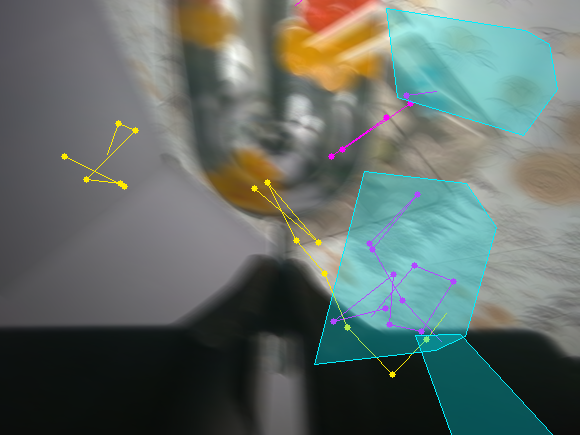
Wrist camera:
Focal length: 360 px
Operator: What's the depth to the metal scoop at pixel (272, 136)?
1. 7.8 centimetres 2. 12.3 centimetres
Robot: 2. 12.3 centimetres
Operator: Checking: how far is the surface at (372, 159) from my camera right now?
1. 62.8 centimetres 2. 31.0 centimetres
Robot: 2. 31.0 centimetres
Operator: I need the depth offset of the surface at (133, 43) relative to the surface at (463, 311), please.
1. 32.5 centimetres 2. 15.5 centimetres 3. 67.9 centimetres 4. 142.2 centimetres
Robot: 2. 15.5 centimetres
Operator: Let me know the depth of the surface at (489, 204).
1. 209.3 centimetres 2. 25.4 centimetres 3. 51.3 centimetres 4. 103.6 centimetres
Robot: 2. 25.4 centimetres
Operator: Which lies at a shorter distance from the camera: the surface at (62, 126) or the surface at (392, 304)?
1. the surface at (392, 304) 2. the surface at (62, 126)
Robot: 1. the surface at (392, 304)
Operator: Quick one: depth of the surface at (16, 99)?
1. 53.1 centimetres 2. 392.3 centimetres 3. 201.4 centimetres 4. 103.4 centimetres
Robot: 1. 53.1 centimetres
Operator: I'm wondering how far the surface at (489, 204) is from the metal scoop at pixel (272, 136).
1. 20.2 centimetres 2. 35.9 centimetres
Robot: 1. 20.2 centimetres
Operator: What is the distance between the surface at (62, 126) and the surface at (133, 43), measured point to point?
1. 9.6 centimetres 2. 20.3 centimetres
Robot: 2. 20.3 centimetres
